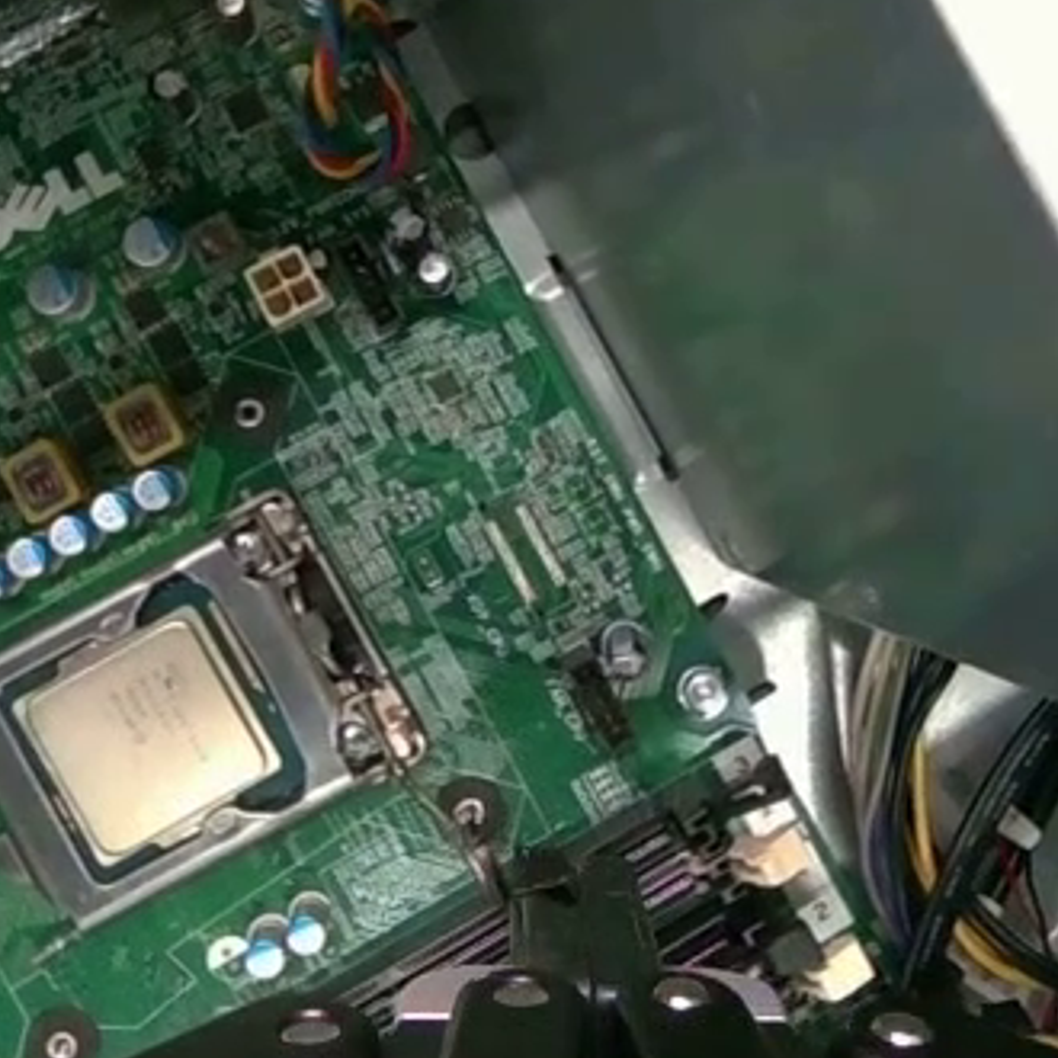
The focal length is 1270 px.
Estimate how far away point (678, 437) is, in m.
0.209
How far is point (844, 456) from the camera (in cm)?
13.1
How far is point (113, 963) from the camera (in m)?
0.205
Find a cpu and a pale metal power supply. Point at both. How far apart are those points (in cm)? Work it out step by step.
Cpu: at (142, 729), depth ≈ 20.1 cm
Pale metal power supply: at (1014, 100), depth ≈ 7.3 cm
Difference in the image plane ≈ 11.1 cm
Depth difference = 20.1 - 7.3 = 12.8 cm
Total distance = √(difference in the image plane² + depth difference²) = √(11.1² + 12.8²) = 16.9 cm
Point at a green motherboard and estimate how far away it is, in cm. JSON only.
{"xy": [440, 466], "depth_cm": 21.1}
